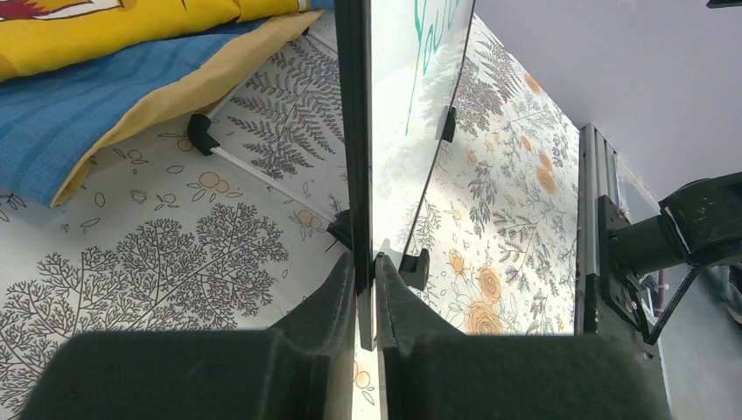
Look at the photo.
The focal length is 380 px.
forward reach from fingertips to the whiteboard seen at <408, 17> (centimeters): 3.4
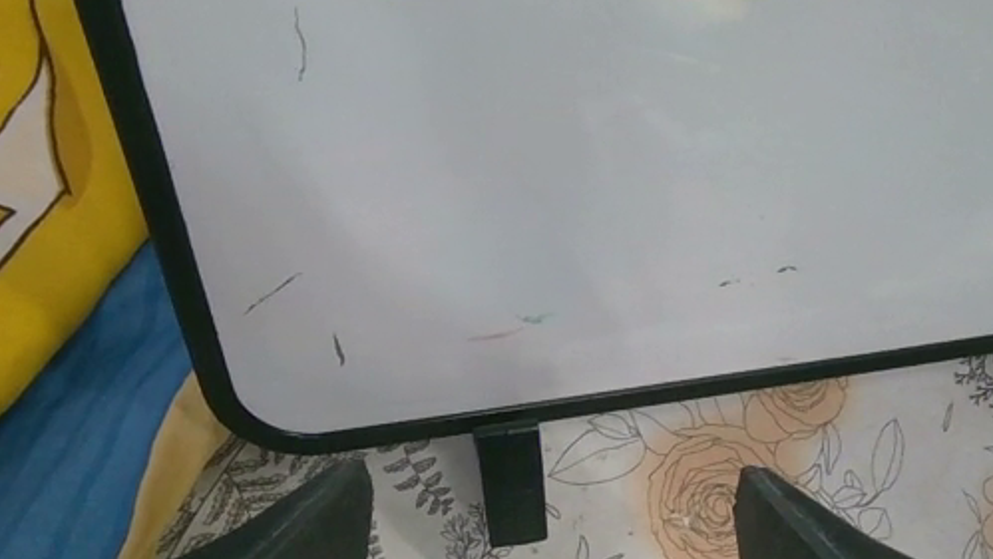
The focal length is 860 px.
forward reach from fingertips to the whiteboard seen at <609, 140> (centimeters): 5.0
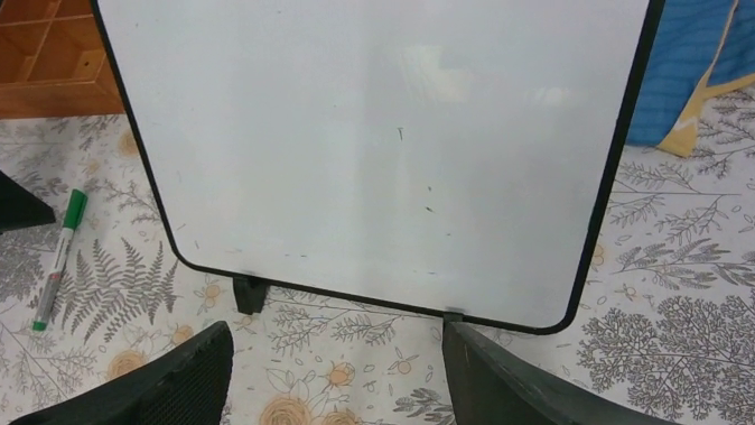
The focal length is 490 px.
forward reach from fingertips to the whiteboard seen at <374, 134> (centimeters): 15.3
